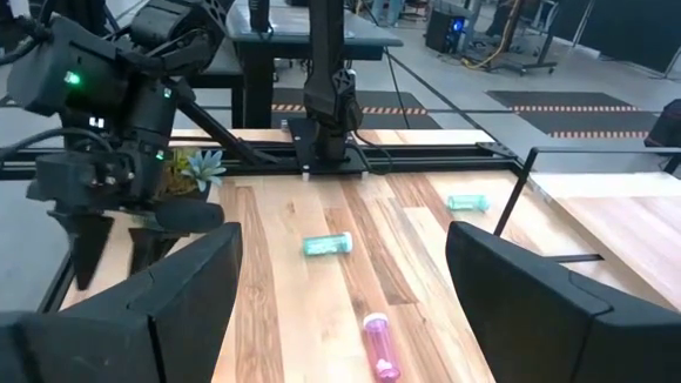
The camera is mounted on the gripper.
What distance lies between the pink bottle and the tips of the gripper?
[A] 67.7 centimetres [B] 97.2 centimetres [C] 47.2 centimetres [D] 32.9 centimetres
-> D
